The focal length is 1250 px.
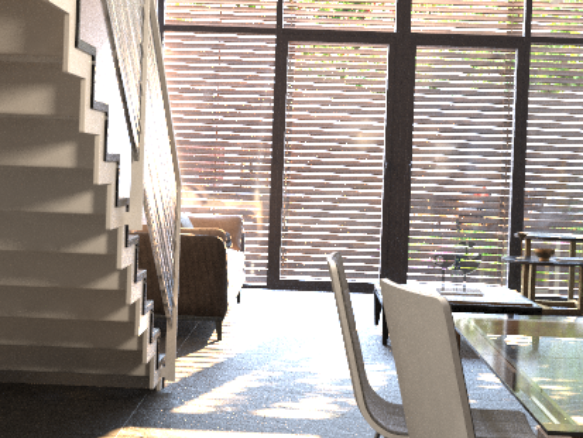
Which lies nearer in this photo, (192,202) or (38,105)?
(38,105)

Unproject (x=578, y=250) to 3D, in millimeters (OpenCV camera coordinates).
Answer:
(2649, 291, 11637)

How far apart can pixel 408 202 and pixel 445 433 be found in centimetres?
894

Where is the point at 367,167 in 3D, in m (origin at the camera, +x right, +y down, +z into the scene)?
(0.71, -0.48, 11.63)

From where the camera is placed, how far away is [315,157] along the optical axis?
11.6 metres

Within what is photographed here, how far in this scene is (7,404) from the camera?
585cm

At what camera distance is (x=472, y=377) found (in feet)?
23.4

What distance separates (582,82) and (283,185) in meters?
2.92

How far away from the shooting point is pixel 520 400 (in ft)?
8.43

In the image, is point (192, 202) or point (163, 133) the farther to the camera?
point (192, 202)

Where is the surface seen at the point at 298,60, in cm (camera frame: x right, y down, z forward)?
(6, -148, 1159)

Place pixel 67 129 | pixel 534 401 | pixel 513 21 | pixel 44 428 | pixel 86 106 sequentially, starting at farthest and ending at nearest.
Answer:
pixel 513 21
pixel 44 428
pixel 67 129
pixel 86 106
pixel 534 401

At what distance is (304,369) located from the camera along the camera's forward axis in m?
7.19

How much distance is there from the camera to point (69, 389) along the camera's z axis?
20.6 ft

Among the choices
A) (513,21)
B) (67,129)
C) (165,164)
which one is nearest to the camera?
(67,129)

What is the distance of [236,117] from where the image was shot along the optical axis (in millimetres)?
11631

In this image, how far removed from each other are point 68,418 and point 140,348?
468 mm

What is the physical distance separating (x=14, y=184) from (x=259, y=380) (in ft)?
8.27

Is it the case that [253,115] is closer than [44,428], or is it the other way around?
[44,428]

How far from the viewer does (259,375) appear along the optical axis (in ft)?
22.7

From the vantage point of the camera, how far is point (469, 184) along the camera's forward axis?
458 inches

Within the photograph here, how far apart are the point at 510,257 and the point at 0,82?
7267 millimetres

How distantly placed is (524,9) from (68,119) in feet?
26.2
